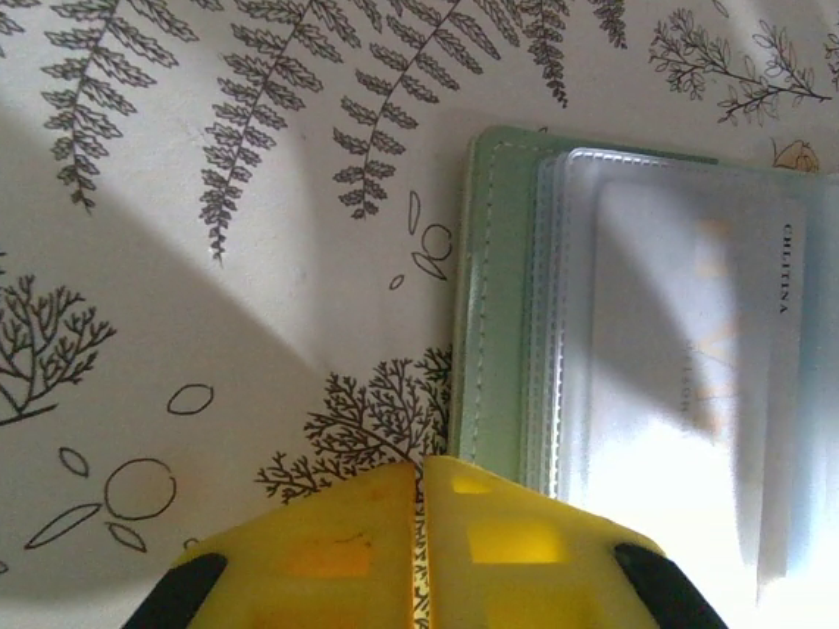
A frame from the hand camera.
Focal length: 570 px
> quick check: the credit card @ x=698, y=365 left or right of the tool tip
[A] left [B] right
B
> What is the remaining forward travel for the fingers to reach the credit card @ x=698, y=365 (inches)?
0.7 in
